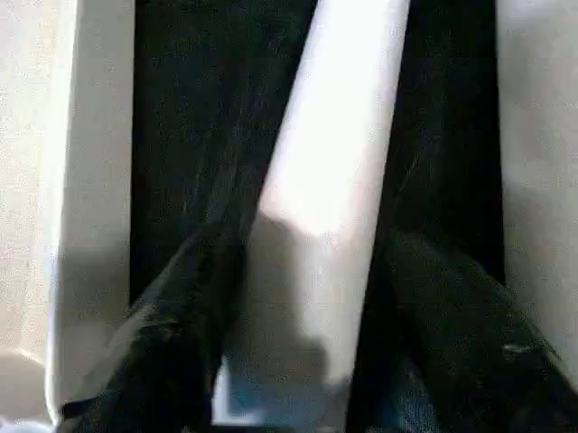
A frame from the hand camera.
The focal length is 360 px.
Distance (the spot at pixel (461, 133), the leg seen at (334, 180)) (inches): 2.6
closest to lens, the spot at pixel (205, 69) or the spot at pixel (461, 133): spot at pixel (461, 133)
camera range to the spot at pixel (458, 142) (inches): 5.3
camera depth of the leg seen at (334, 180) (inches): 4.1
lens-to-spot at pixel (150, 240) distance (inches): 5.7
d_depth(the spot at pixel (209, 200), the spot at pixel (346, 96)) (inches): 1.3
